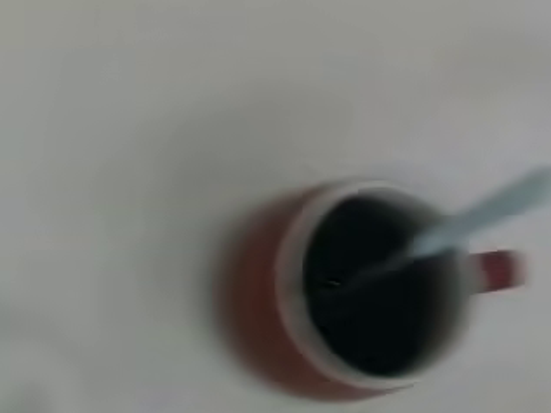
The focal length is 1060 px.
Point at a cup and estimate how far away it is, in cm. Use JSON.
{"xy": [322, 349], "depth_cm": 43.5}
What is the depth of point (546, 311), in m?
0.532
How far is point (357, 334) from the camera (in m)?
0.460
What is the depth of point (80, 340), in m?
0.484
